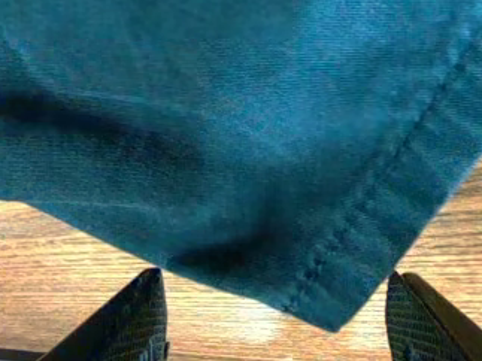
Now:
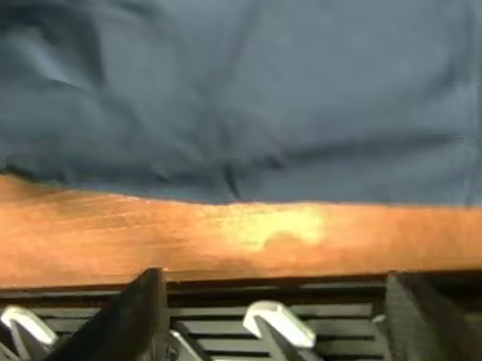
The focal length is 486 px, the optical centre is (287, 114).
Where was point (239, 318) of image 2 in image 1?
out of view
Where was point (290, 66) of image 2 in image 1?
out of view
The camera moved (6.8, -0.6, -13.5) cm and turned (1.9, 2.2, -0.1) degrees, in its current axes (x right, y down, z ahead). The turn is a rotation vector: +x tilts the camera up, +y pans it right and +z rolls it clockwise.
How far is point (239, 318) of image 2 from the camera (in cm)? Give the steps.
Match in image 1: out of view, so can't triangulate
Depth by eye ≈ 28.3 cm
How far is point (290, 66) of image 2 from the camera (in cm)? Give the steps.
Match in image 1: out of view, so can't triangulate
Depth by eye ≈ 18.7 cm
